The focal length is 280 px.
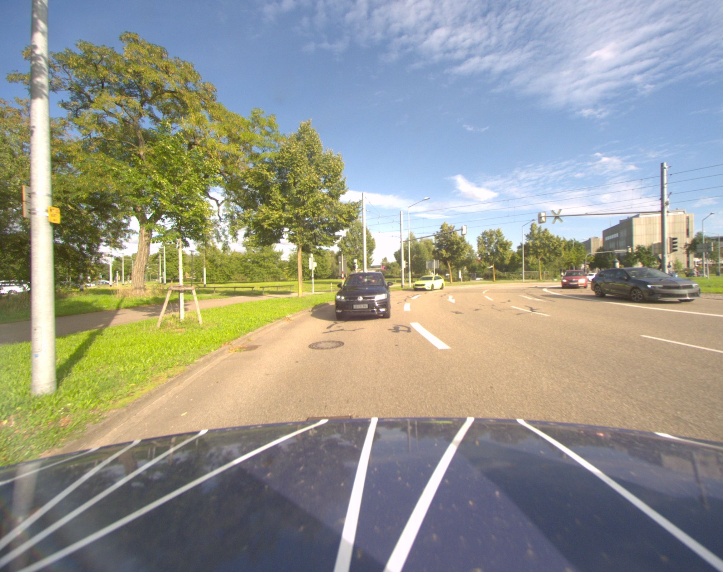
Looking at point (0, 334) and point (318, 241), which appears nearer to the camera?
point (0, 334)

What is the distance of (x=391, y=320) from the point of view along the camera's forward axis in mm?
9990

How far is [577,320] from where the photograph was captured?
27.7 ft

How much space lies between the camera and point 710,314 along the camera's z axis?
849cm

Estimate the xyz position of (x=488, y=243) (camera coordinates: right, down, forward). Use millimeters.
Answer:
(21945, -7323, 47590)

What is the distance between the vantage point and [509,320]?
905cm

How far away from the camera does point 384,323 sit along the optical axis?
9506 millimetres

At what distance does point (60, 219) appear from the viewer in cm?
1544

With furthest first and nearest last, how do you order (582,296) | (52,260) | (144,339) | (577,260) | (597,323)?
(577,260) > (52,260) > (582,296) > (597,323) > (144,339)

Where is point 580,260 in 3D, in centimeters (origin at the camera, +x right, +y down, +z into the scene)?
(5226, -606, 6488)

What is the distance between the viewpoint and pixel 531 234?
49212 millimetres

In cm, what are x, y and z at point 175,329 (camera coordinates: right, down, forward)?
(-522, 120, 833)

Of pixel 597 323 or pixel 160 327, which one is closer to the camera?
pixel 597 323

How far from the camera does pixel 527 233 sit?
1993 inches

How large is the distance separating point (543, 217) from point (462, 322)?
19951 mm

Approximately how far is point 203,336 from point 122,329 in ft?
11.8

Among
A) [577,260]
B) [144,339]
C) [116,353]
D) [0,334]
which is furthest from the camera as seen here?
[577,260]

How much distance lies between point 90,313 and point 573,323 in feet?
59.6

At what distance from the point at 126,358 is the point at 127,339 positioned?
2095 mm

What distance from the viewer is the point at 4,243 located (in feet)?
63.1

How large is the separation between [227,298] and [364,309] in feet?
49.7

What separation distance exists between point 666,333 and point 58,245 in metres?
29.4
